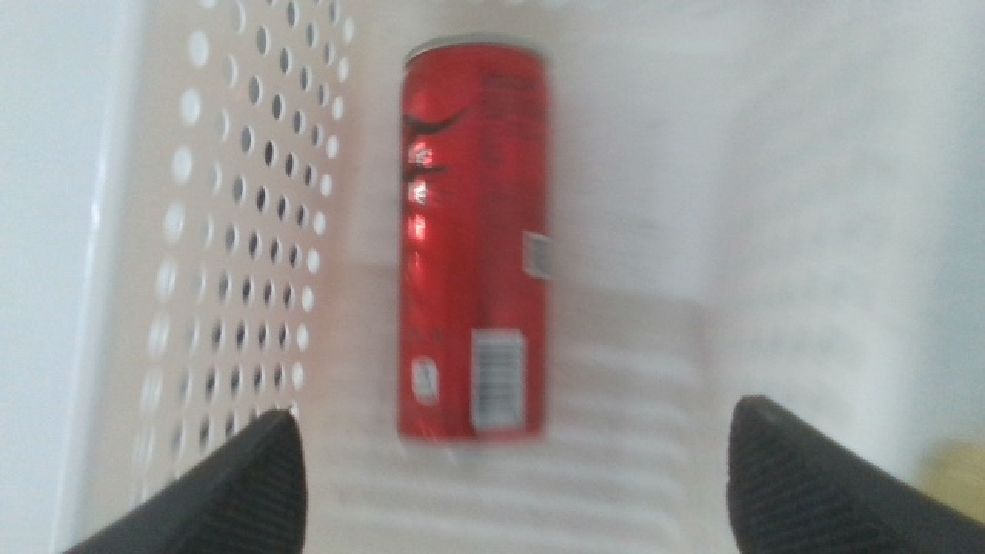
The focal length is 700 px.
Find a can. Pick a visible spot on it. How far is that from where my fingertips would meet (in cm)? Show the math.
Where the fingertips would meet: at (515, 458), depth ≈ 11.9 cm
Can: at (473, 239), depth ≈ 23.5 cm
Forward = object depth - fingertip depth = 23.5 - 11.9 = 11.6 cm
Right of the fingertips ≈ -1.0 cm
Down from the fingertips ≈ -4.4 cm
Distance = sqrt(forward^2 + right^2 + down^2) = sqrt(11.6^2 + (-1.0)^2 + (-4.4)^2) = 12.4 cm
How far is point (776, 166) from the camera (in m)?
0.294
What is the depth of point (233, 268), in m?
0.211
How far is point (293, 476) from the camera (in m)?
0.112
